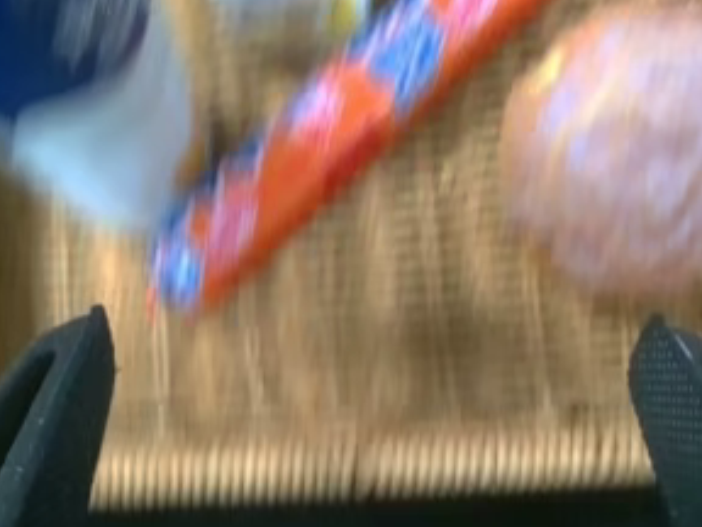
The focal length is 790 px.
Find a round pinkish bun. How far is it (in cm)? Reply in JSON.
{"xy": [652, 147], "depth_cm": 18.3}
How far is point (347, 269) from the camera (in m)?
0.25
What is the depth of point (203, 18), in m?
0.25
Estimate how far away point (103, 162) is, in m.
0.17
